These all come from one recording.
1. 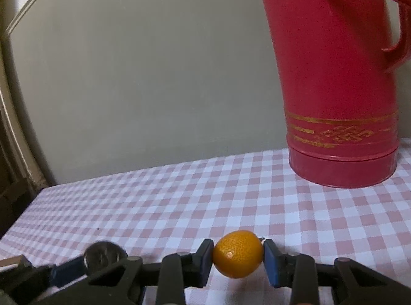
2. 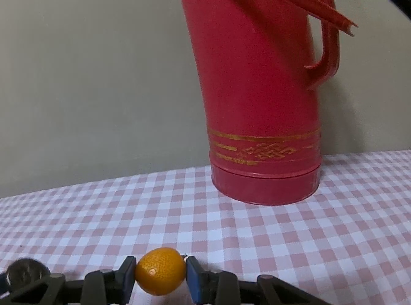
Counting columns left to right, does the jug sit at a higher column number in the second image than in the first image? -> no
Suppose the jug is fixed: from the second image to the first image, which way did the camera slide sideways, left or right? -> left
